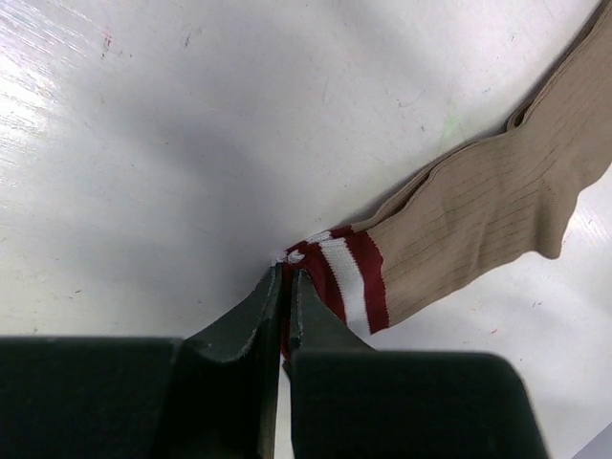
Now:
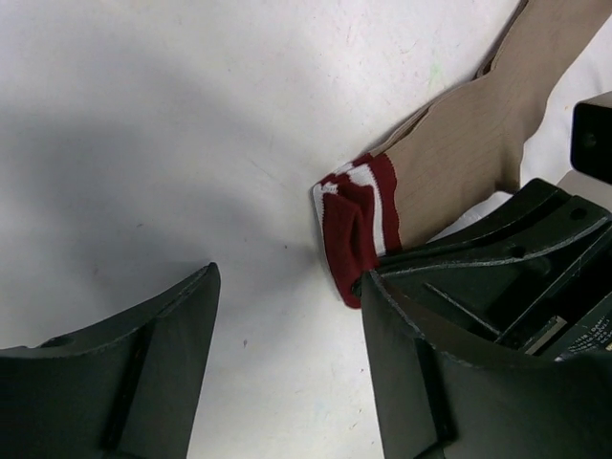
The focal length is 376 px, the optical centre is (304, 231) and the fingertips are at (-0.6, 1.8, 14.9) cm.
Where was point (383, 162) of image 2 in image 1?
[365, 241]
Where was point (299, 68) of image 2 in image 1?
[258, 134]
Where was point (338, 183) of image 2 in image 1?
[307, 253]
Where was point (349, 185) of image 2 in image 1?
[319, 258]
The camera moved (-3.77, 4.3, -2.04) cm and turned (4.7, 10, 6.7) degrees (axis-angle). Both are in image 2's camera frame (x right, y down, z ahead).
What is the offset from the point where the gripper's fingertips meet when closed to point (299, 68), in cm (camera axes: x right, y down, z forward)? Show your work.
In image 1: (258, 134)
Lens distortion: small
Without the rotation = (258, 134) rotated by (-4.7, -10, -6.7) degrees = (181, 173)
Disparity in x = 181 − 299 = -118 px
Pixels from centre = 181 − 304 = -123 px
Depth = (focal length × move right − pixels from centre × move ahead) ÷ disparity = (376 × (-3.77) − (-123) × (-2.04)) ÷ (-118) = (-1417.52 − 250.92) ÷ (-118) = -1668.44 ÷ (-118) = 14.1 cm
Right of the camera = (x − centre x) × depth ÷ focal length = (299 − 304) × 14.1 ÷ 376 = -0.2 cm
Down from the camera = (y − centre y) × depth ÷ focal length = (68 − 231) × 14.1 ÷ 376 = -6.1 cm
From the fingertips = (right, down, depth) − fingertips = (-0.2, -6.1, 14.1) − (-0.6, 1.8, 14.9) = (0.4, -7.9, -0.8) cm
Would the fingertips close on that exact spot? no
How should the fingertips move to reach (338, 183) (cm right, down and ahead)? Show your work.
In image 1: (307, 253)
Lens distortion: small
Without the rotation = (307, 253) rotated by (-4.7, -10, -6.7) degrees = (245, 288)
Disparity in y = 288 − 183 = 105 px
Pixels from centre = 288 − 231 = 57 px
Depth = (focal length × move down − pixels from centre × move ahead) ÷ disparity = (376 × 4.3 − 57 × (-2.04)) ÷ 105 = (1616.8 − (-116.28)) ÷ 105 = 1733.08 ÷ 105 = 16.5 cm
Right of the camera = (x − centre x) × depth ÷ focal length = (338 − 304) × 16.5 ÷ 376 = 1.5 cm
Down from the camera = (y − centre y) × depth ÷ focal length = (183 − 231) × 16.5 ÷ 376 = -2.1 cm
From the fingertips = (right, down, depth) − fingertips = (1.5, -2.1, 16.5) − (-0.6, 1.8, 14.9) = (2.1, -3.9, 1.6) cm
Would the fingertips close on that exact spot? no
